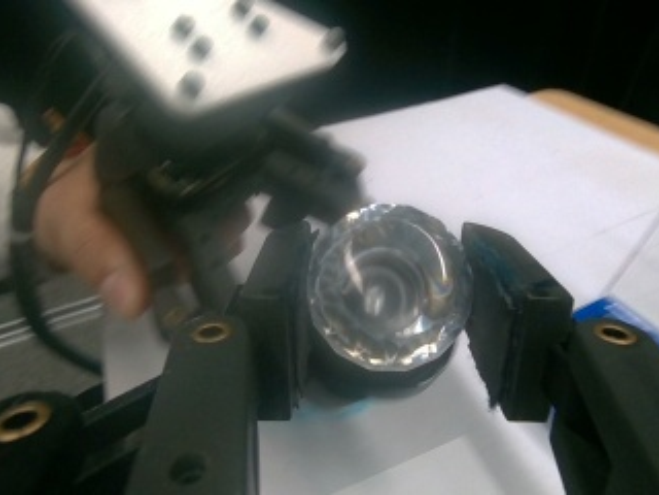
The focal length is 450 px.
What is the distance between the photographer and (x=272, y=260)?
0.287 ft

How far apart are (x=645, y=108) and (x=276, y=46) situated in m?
1.524

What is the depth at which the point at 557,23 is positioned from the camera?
1.288 metres

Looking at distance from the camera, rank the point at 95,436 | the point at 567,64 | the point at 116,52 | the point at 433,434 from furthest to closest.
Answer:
1. the point at 567,64
2. the point at 433,434
3. the point at 116,52
4. the point at 95,436

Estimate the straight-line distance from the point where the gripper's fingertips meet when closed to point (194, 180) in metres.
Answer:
0.081

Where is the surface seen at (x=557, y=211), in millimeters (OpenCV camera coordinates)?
(182, -29, 349)

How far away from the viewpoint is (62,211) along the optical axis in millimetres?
174

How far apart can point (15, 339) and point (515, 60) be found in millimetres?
1654

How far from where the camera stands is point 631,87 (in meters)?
1.231

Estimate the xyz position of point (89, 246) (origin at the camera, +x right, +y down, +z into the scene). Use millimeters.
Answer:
(-83, 0, 159)

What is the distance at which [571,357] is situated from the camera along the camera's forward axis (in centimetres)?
6.8

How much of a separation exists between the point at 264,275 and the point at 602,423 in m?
0.057

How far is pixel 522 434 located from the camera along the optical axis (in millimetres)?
209

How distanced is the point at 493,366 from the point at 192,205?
4.59 inches

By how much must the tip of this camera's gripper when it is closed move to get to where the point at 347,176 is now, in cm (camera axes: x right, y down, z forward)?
(-0.6, -3.7, 8.4)

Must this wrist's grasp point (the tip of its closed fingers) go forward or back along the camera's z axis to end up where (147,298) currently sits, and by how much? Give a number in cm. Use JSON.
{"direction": "forward", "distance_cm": 3.9}

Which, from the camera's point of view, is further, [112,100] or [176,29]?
[112,100]

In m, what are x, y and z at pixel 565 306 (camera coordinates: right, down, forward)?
(0.039, 0.010, 0.072)

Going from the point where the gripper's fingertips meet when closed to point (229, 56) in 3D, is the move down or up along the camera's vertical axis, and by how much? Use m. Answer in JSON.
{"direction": "up", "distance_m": 0.058}

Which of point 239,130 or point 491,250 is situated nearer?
point 491,250

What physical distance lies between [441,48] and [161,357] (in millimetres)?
1310

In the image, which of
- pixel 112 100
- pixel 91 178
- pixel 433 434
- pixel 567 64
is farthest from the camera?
pixel 567 64

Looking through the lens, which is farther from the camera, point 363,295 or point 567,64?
point 567,64

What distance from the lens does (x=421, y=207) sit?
0.361 meters

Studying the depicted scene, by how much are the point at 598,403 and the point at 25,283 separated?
221 mm

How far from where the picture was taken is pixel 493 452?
0.664 feet

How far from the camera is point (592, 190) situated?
0.371 metres
